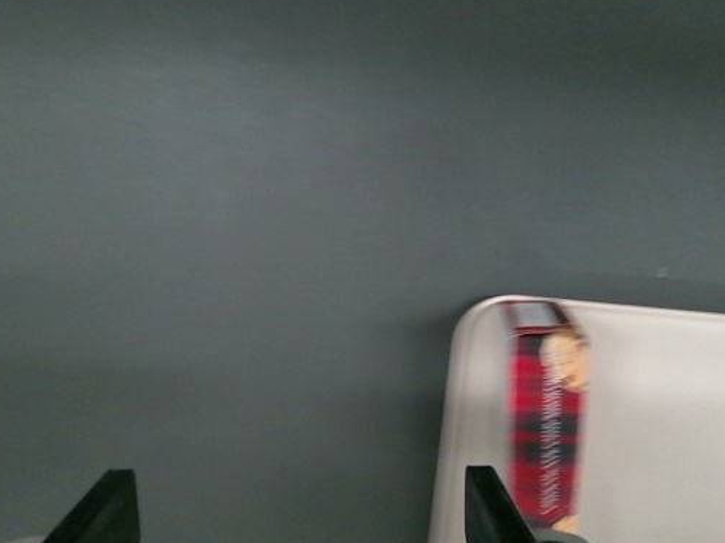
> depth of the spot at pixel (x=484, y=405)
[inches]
About 15.1 inches.
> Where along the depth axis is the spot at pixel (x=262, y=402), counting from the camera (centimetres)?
I'd estimate 39.0 centimetres.
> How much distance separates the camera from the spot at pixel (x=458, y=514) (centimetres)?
That's 39.1 centimetres.
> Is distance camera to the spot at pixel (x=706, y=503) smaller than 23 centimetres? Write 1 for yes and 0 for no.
0
